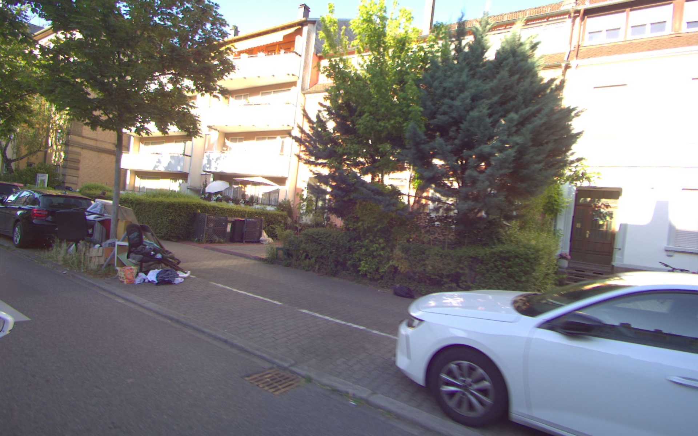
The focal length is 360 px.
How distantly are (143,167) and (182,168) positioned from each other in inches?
169

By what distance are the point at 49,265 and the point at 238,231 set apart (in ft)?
28.1

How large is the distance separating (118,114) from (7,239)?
5822 mm

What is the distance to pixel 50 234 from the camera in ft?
28.7

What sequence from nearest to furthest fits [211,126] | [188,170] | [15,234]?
[15,234]
[211,126]
[188,170]

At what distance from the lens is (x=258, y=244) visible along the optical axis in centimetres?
1656

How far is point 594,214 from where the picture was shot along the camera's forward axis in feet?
44.8

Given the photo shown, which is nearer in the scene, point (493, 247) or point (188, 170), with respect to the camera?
point (493, 247)

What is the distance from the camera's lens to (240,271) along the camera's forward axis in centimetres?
919

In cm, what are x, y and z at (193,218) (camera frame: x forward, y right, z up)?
(1451, -633, 36)

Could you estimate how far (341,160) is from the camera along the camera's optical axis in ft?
29.9

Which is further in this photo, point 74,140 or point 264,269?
point 74,140

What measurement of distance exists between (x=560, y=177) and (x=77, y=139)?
36194 millimetres

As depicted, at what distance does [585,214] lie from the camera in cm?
1380

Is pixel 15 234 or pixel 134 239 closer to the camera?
pixel 134 239

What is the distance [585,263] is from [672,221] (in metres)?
2.84

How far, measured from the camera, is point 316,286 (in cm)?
843

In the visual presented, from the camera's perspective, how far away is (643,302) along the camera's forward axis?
2.63m

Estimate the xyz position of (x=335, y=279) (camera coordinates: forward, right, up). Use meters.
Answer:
(9.59, -0.40, -1.34)

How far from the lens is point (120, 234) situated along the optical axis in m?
7.88

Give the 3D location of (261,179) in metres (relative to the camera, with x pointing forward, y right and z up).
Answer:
(20.10, -4.97, 2.62)

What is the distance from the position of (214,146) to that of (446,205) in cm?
1975

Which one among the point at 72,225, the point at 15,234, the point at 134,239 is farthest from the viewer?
the point at 15,234
